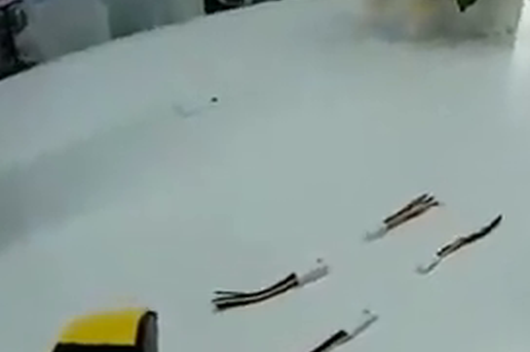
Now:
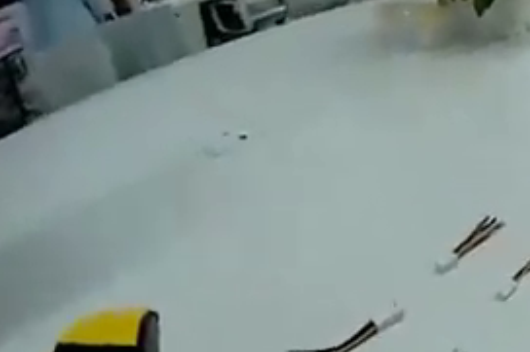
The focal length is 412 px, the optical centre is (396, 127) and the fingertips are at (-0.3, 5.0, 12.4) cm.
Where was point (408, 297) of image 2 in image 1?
[333, 257]
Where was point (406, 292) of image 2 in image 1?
[332, 252]
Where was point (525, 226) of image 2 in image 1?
[460, 208]
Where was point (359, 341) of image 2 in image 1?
[279, 290]
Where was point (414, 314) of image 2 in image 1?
[336, 273]
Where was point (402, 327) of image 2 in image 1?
[322, 283]
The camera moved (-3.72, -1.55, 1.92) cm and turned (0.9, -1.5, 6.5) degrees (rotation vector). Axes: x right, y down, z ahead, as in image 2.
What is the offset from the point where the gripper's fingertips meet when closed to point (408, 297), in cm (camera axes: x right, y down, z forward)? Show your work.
In image 1: (333, 257)
Lens distortion: small
With the camera's turn undone = (333, 257) rotated by (-0.9, 1.5, -6.5) degrees = (359, 269)
Shift in x = 359 - 408 = -49 px
Pixels from centre = 359 - 396 = -37 px
Depth = (focal length * move right - pixels from centre * move ahead) / shift = (412 * (-3.72) - (-37) * 1.92) / (-49) = (-1532.64 - (-71.04)) / (-49) = -1461.6 / (-49) = 29.8 cm
Right of the camera: about 0.9 cm
Down from the camera: about 13.1 cm
From the fingertips = (right, down, depth) - fingertips = (0.9, 13.1, 29.8) - (-0.3, 5.0, 12.4) = (1.2, 8.1, 17.4) cm
Is that point where the fingertips would close? no
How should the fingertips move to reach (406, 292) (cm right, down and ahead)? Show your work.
In image 1: (332, 252)
Lens distortion: small
With the camera's turn undone = (332, 252) rotated by (-0.9, 1.5, -6.5) degrees = (358, 265)
Shift in x = 358 - 406 = -48 px
Pixels from centre = 358 - 396 = -38 px
Depth = (focal length * move right - pixels from centre * move ahead) / shift = (412 * (-3.72) - (-38) * 1.92) / (-48) = (-1532.64 - (-72.96)) / (-48) = -1459.68 / (-48) = 30.4 cm
Right of the camera: about 0.8 cm
Down from the camera: about 12.9 cm
From the fingertips = (right, down, depth) - fingertips = (0.8, 12.9, 30.4) - (-0.3, 5.0, 12.4) = (1.1, 7.9, 18.0) cm
Is that point where the fingertips would close? no
